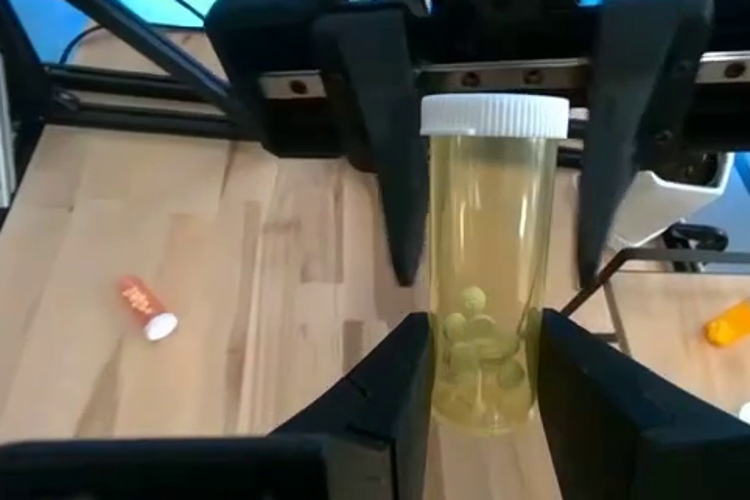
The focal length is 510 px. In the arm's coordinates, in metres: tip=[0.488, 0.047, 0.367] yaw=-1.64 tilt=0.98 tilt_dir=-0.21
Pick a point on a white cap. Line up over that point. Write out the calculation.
White cap: at (487, 114)
Spot straight below the gripper: (486, 330)
Offset right in the image ≈ -0.010 m
Offset up in the image ≈ 0.023 m
Image right, in the arm's axes = (cos(yaw), sin(yaw)) = (cos(-1.64), sin(-1.64)) = (-0.069, -0.998)
Image up, in the arm's axes = (-sin(yaw), cos(yaw)) = (0.998, -0.069)
Move = offset right × image right + offset up × image up = -0.010 × (-0.069, -0.998) + 0.023 × (0.998, -0.069) = (0.024, 0.008) m
Target = tip + move = (0.488, 0.047) + (0.024, 0.008) = (0.512, 0.055) m
Length of the move = √(0.024² + 0.008²) = 0.025 m
Already lined up (within 0.02 m)? 0.025 ≥ 0.02, so no
